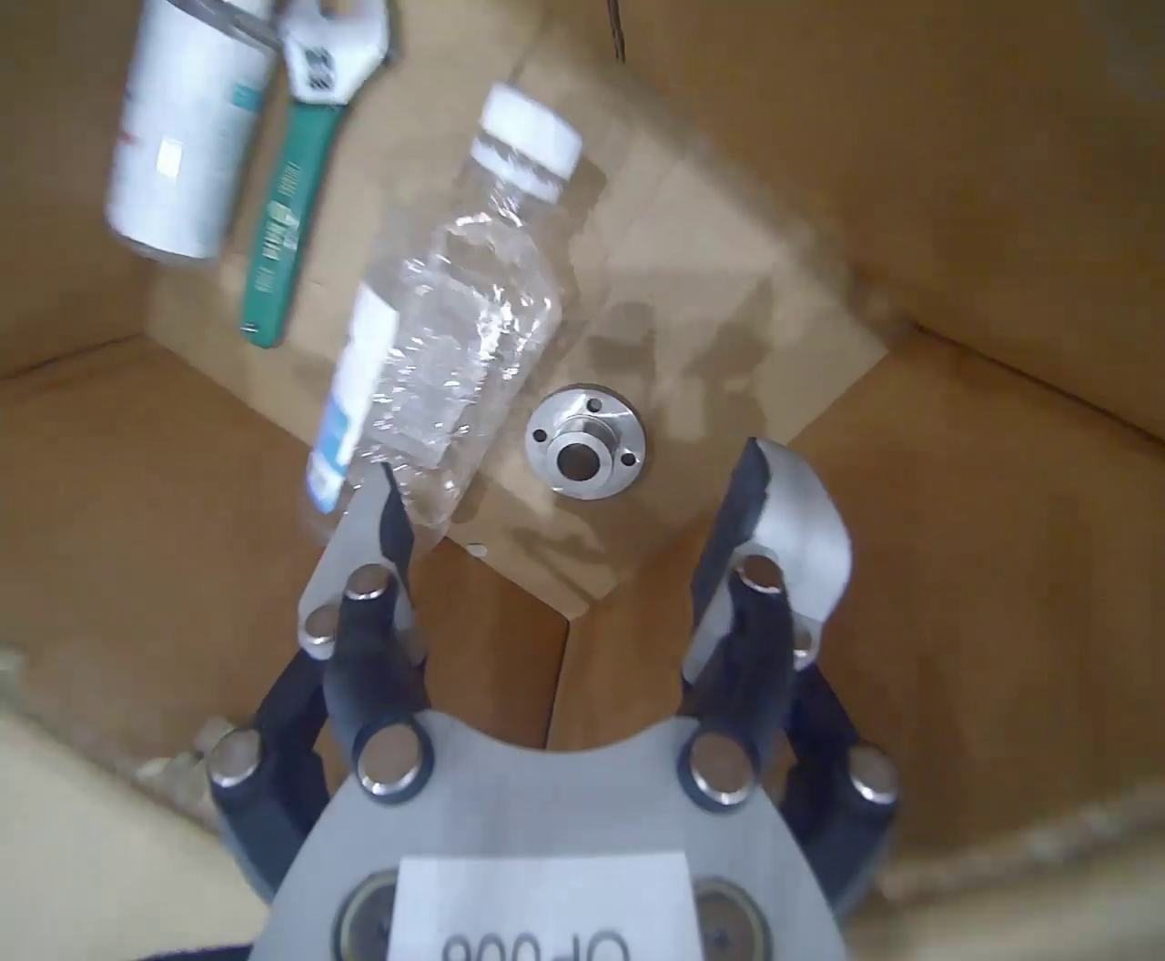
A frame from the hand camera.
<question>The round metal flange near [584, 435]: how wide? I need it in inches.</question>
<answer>Somewhere near 2.2in.</answer>
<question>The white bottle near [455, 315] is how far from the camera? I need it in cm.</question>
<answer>The white bottle near [455, 315] sits about 13.7cm away.</answer>
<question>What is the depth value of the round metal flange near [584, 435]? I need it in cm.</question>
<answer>19.1cm or so.</answer>
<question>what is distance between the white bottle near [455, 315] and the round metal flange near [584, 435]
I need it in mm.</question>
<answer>Around 76mm.</answer>
